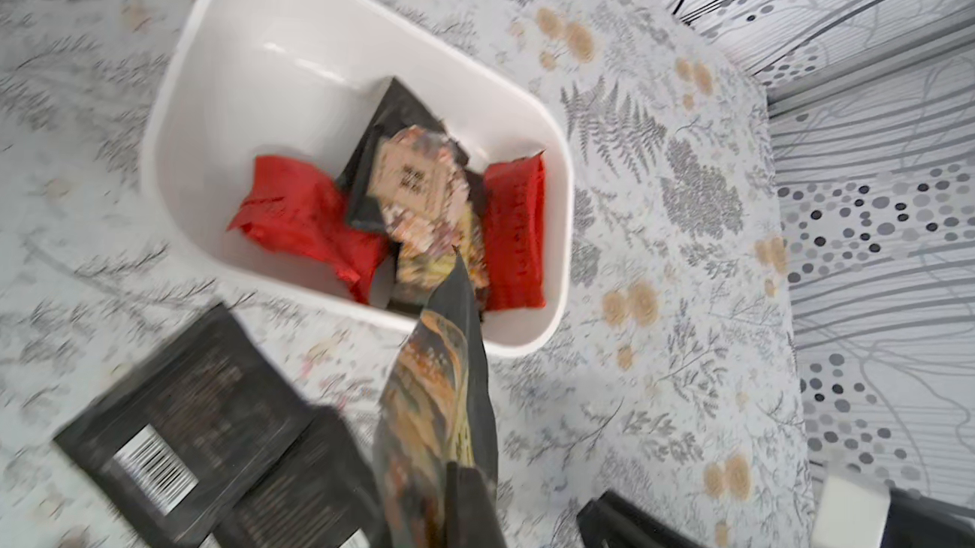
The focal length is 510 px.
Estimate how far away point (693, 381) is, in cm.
47.1
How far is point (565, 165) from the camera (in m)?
0.345
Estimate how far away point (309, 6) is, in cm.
29.0
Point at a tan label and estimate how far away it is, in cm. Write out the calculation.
Location: (407, 176)
Endpoints: (374, 166), (446, 191)
Span in pixels = sqrt((446 - 374)**2 + (191 - 166)**2) = 76 px
Real span ~ 4.8 cm
Depth = focal length * real span / span in pixels = 510 * 4.8 / 76 = 32.2 cm
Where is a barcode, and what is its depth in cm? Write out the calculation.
Location: (146, 457)
Endpoints: (130, 440), (182, 499)
Span in pixels = sqrt((182 - 130)**2 + (499 - 440)**2) = 79 px
Real span ~ 3.6 cm
Depth = focal length * real span / span in pixels = 510 * 3.6 / 79 = 23.2 cm
